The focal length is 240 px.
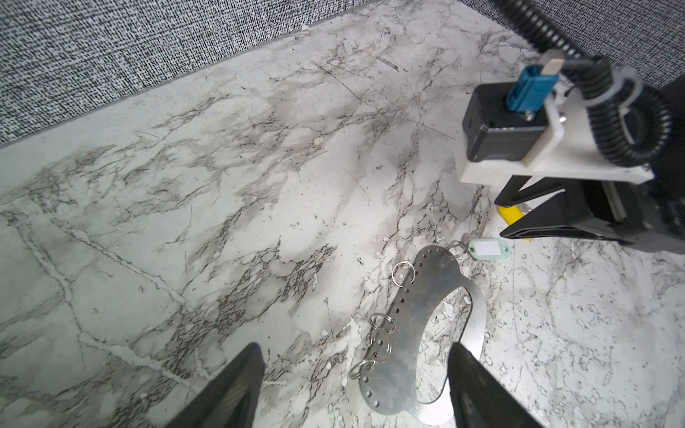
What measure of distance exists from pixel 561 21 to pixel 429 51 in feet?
0.97

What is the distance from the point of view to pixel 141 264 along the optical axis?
22.0 cm

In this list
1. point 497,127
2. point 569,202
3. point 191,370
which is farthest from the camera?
point 191,370

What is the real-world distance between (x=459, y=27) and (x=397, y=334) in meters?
0.54

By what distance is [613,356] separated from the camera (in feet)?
0.73

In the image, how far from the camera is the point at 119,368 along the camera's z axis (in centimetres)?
18.5

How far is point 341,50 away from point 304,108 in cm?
14.5

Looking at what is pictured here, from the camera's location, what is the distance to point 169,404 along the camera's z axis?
0.18m

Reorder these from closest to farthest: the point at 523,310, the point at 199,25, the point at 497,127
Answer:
the point at 497,127
the point at 523,310
the point at 199,25

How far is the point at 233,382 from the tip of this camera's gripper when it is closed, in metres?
0.04

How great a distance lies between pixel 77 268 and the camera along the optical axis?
0.701ft

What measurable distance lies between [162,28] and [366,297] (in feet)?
1.38

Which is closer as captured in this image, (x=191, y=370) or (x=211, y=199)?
(x=191, y=370)

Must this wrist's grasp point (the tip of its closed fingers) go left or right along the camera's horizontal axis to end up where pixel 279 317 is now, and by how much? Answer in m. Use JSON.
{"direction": "left", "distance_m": 0.064}

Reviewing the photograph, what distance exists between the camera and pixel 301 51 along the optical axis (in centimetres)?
38.6

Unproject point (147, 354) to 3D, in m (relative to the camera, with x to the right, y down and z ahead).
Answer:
(-0.164, 0.100, 0.191)

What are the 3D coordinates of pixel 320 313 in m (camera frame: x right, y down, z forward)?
(-0.029, 0.079, 0.216)

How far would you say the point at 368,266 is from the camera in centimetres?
23.9

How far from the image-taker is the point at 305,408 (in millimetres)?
185

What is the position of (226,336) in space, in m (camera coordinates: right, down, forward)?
(-0.106, 0.092, 0.201)

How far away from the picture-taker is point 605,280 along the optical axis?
25.6 cm

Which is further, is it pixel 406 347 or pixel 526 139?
pixel 406 347

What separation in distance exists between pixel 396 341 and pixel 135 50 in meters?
0.46

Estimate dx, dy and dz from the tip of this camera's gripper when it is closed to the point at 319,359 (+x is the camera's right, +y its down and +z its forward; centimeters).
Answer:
(-2.7, 5.8, 10.6)

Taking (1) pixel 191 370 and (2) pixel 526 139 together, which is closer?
(2) pixel 526 139

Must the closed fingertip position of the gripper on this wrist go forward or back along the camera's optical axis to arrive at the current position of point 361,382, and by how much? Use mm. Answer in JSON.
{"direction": "forward", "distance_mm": 101}

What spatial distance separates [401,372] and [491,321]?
0.10m
